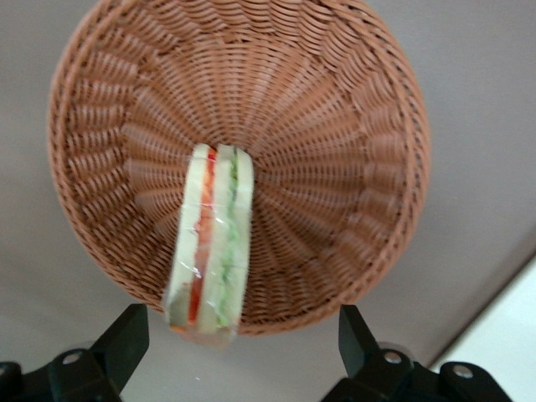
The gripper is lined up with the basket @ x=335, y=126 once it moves 3 inches right and 4 inches up.
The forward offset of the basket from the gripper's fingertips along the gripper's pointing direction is 5 inches.
